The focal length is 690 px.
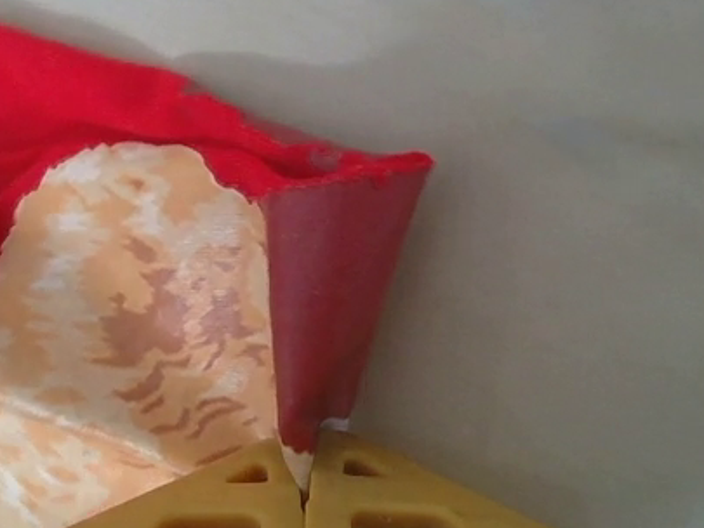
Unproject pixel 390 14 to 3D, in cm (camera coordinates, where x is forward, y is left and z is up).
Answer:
(7.4, -0.4, 2.7)

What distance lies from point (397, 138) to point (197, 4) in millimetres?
31

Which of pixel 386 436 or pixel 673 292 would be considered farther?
pixel 386 436

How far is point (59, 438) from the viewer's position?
101mm

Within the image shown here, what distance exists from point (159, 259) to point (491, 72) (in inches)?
1.90

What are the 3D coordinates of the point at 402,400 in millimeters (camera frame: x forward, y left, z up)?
(91, -6, -18)

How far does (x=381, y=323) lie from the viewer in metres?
0.088

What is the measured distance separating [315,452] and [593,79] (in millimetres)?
54

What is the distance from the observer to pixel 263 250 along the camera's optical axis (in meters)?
0.085

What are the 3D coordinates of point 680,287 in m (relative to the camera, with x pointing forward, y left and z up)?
(0.072, -0.033, -0.002)

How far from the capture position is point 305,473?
0.266 ft

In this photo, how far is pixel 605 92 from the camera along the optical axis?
2.69 inches

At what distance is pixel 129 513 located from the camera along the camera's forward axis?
0.232 ft

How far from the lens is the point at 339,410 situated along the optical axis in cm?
8.9

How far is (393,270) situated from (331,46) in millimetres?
27

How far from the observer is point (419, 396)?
9.0 centimetres

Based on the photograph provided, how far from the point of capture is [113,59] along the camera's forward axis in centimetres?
8.9
